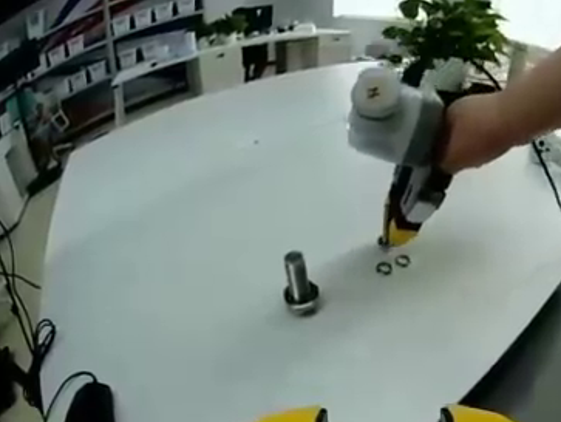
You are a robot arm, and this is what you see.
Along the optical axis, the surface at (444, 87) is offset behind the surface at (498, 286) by 0.61 m.
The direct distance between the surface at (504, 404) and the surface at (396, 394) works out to 0.10 m.
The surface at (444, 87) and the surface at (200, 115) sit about 0.75 m from each other.
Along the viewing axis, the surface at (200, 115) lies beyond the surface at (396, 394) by 0.70 m.
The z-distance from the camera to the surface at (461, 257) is 0.34 m.
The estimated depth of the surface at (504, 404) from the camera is 0.20 m.
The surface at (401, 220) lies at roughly 0.32 m from the camera.
